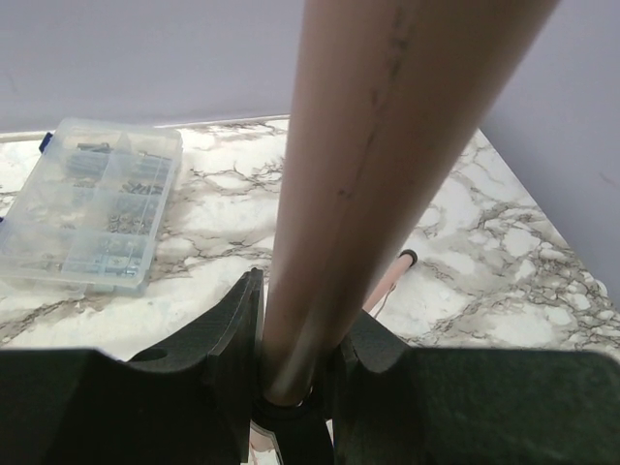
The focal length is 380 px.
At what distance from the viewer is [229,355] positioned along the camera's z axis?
7.6cm

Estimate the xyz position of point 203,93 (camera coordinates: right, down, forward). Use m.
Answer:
(-0.146, -0.193, 0.506)

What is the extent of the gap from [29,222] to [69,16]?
0.217 metres

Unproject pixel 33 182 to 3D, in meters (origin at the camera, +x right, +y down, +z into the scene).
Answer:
(-0.283, -0.055, 0.380)

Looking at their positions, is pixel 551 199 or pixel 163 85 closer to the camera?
pixel 163 85

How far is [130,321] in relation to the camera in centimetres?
36.0

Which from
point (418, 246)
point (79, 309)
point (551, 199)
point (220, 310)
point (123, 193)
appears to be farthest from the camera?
point (551, 199)

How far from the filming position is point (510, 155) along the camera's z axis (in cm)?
61.2

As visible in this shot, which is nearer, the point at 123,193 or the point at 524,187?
the point at 123,193

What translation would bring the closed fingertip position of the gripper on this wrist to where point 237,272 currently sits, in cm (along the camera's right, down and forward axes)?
(-7.4, 1.9, 25.7)

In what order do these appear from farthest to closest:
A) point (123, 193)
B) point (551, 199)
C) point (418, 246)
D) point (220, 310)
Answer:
point (551, 199) → point (418, 246) → point (123, 193) → point (220, 310)

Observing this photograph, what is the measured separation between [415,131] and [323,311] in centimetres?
4.3

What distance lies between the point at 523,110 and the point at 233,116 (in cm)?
44.1

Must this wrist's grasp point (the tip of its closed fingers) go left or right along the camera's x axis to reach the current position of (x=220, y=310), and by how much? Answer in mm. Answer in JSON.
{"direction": "left", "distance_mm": 18}

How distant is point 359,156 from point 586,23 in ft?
1.977

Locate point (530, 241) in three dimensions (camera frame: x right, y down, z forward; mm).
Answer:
(288, 6, 500)

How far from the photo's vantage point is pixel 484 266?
46.4cm

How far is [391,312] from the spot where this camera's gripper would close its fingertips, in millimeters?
283

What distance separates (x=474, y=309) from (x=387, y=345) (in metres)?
0.390

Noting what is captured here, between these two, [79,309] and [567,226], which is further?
[567,226]

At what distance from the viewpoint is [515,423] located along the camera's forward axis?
1.17 inches

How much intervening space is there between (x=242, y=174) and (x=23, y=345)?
286 mm

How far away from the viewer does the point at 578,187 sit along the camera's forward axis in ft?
1.686

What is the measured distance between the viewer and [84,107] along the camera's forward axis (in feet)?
1.549

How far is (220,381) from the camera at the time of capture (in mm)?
68

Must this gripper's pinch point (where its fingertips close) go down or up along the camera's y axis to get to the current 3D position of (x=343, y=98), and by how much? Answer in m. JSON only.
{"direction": "up", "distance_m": 0.035}

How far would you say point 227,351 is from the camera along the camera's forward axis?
76 millimetres
